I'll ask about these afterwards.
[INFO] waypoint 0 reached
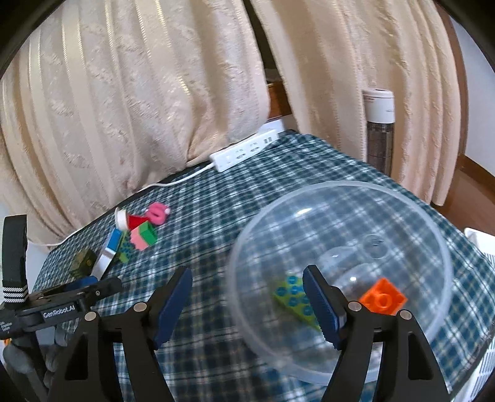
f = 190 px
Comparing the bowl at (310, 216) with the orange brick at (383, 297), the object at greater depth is the bowl.
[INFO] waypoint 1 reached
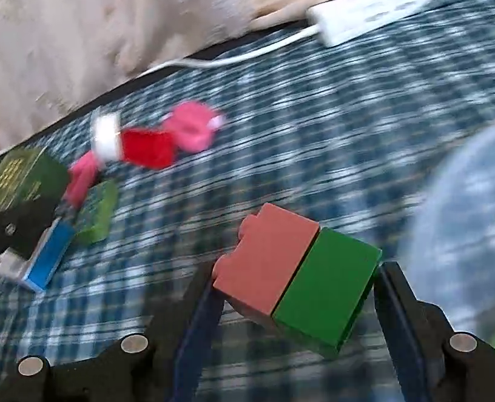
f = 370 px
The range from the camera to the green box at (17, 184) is 19.5 centimetres.
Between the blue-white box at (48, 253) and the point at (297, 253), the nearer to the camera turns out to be the point at (297, 253).
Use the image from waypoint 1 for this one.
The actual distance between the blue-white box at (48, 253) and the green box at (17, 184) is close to 10.5 centimetres.
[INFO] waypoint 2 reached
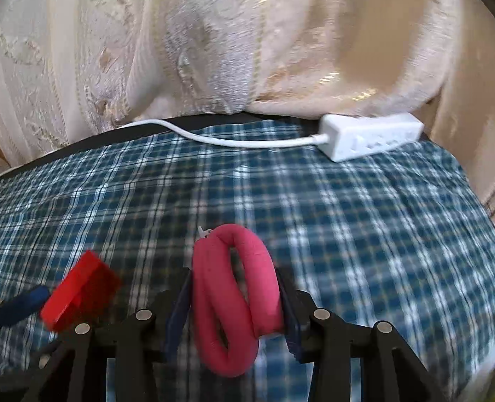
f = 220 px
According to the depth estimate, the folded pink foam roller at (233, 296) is 9.3 centimetres from the camera.
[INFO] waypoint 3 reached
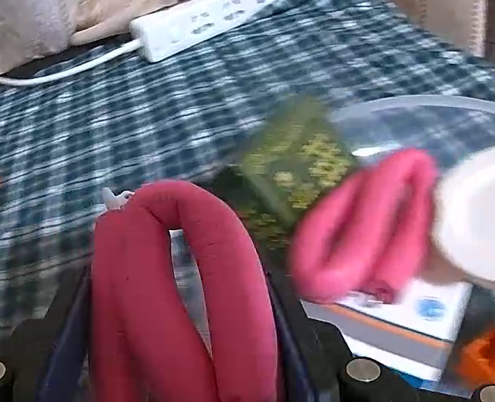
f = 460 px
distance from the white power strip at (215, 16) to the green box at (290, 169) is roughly 31.4 centimetres
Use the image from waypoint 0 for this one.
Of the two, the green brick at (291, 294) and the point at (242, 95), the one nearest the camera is the green brick at (291, 294).
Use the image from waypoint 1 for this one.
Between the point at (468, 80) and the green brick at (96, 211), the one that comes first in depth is the point at (468, 80).
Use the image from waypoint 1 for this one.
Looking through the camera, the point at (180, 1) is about 40.8 centimetres away.
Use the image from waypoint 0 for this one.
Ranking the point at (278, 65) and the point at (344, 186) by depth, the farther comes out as the point at (278, 65).
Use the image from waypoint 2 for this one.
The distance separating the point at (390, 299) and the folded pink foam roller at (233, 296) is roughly 11.4 centimetres.
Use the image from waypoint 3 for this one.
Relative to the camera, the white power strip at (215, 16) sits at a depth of 46.2 centimetres.
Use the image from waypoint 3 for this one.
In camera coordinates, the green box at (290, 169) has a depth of 21.1 centimetres.
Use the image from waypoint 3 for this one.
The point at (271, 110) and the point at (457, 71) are 16.1 centimetres apart.
